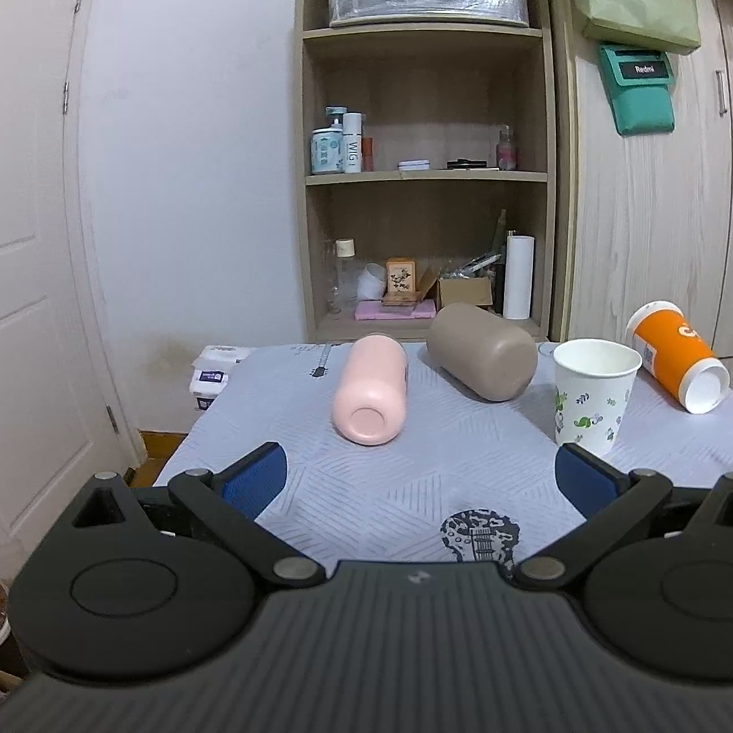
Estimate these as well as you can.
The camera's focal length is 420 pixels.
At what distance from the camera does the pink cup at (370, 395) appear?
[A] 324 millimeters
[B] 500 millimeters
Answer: A
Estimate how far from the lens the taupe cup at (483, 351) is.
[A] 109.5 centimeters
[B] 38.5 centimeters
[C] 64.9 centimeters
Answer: B
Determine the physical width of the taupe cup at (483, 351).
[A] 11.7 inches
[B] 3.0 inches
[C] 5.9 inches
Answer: B
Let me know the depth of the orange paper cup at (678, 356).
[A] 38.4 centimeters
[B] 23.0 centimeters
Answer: A
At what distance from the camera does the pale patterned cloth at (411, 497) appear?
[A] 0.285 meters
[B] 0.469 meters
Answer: A
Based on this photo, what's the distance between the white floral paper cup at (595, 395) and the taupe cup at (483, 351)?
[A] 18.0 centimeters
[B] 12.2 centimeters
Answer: B
